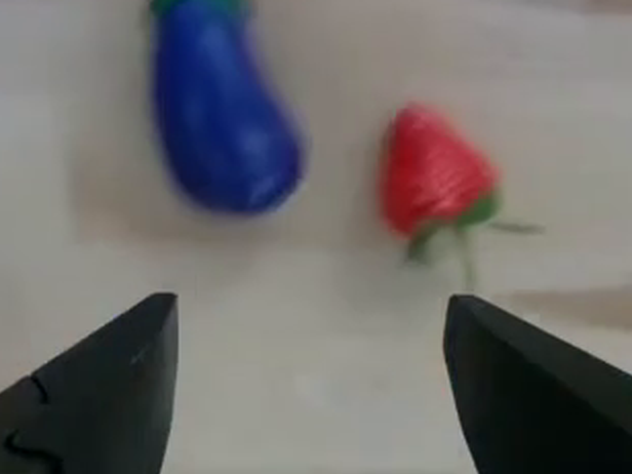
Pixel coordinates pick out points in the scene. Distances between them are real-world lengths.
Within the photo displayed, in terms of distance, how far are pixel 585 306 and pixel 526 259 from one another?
29mm

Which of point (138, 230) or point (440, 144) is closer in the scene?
point (440, 144)

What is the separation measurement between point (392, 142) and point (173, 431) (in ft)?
0.427

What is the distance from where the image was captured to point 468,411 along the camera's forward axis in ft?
0.325

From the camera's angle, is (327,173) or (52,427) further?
(327,173)

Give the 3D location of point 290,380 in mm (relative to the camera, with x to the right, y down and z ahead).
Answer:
(-9, 49, 231)

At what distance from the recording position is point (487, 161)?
20.3 centimetres

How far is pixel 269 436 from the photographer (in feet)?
0.787

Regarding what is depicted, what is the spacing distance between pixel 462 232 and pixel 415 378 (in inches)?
2.20

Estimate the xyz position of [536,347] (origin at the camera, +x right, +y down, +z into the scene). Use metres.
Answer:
(0.028, 0.014, 0.088)

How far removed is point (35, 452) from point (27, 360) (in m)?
0.181

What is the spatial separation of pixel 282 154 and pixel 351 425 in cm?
11.7

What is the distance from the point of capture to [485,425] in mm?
94

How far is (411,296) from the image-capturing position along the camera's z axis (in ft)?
0.724

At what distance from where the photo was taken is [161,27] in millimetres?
157

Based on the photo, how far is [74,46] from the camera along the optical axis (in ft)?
0.588

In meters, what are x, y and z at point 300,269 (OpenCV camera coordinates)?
(-0.005, 0.010, 0.214)

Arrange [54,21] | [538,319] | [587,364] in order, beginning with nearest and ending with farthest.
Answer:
[587,364] < [54,21] < [538,319]

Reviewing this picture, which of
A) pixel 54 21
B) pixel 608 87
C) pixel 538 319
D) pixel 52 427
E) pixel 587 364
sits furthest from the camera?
pixel 538 319

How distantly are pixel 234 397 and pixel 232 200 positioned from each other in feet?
0.300

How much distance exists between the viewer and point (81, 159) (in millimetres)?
193

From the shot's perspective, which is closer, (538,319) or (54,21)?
(54,21)

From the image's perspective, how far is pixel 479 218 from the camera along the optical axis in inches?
7.31
